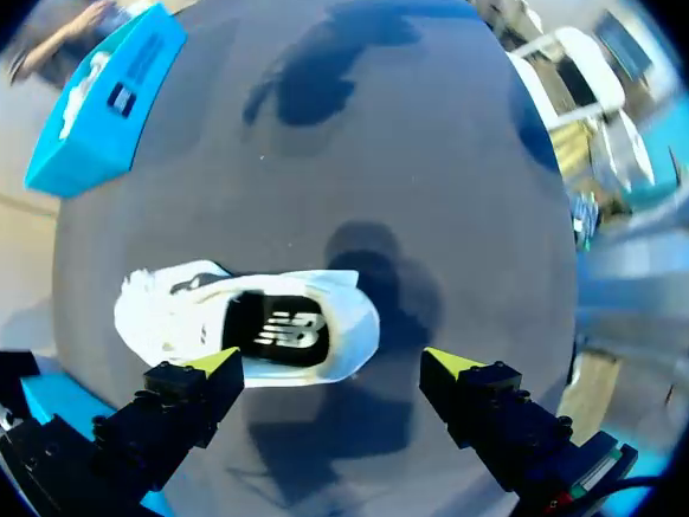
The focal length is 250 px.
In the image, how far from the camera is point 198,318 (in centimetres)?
14.1

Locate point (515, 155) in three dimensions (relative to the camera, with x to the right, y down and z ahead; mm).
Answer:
(221, -131, 246)

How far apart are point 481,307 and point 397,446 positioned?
0.179 m

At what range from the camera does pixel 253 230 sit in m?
0.248

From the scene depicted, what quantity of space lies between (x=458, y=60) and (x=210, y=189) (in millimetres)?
402

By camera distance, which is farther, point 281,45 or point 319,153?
point 281,45

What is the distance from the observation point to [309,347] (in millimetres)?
186

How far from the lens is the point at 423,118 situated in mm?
255

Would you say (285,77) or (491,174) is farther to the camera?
(285,77)

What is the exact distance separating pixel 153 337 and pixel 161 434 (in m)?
0.177

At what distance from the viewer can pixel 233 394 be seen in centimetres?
8.6

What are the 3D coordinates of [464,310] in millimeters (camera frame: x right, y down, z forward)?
(123, 53, 231)

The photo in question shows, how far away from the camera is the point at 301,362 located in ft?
0.583

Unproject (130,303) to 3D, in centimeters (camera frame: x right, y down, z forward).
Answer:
(-22.3, 4.8, 18.8)

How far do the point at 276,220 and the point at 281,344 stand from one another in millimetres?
124

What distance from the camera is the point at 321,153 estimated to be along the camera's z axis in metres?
0.254

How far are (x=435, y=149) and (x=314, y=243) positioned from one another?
17.0 centimetres

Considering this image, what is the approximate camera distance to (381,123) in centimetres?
25.6

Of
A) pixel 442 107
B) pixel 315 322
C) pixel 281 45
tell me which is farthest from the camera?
pixel 281 45

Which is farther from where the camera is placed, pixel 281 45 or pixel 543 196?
pixel 281 45

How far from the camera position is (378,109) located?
258 mm

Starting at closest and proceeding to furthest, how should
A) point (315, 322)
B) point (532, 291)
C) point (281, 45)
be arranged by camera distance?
point (315, 322)
point (532, 291)
point (281, 45)

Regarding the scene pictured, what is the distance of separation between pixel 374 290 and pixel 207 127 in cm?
29.8
